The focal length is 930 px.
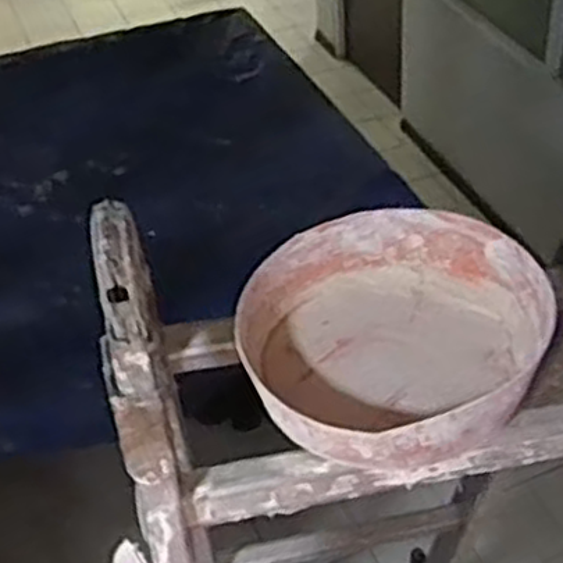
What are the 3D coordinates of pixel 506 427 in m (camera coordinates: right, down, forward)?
(0.152, 0.099, 0.610)

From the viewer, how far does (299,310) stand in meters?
0.70

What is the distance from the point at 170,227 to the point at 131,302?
2.32 m

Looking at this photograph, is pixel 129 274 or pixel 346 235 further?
pixel 346 235

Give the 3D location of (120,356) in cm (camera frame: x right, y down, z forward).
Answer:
(-8.9, 4.3, 53.4)

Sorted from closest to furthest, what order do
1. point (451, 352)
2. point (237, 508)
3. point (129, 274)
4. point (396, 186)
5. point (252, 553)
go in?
1. point (129, 274)
2. point (237, 508)
3. point (451, 352)
4. point (252, 553)
5. point (396, 186)

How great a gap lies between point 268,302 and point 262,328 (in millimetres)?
25

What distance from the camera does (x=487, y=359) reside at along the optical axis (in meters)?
0.66

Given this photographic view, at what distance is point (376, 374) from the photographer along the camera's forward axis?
655 mm

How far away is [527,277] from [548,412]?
9.6 centimetres

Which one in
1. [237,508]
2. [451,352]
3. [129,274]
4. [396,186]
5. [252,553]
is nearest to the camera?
[129,274]

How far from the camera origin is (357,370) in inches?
25.86

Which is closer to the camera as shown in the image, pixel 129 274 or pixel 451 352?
pixel 129 274

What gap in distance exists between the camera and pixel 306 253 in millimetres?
693

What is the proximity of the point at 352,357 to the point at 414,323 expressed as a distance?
0.06m

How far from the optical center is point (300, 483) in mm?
593

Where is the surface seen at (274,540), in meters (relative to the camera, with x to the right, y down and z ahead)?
(-0.008, 0.330, 1.178)

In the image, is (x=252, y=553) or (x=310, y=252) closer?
(x=310, y=252)

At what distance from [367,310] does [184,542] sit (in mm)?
221

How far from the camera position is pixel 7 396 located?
2711mm

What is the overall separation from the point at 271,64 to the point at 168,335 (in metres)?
2.31

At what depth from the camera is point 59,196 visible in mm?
2822

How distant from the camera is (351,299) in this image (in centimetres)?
70.1
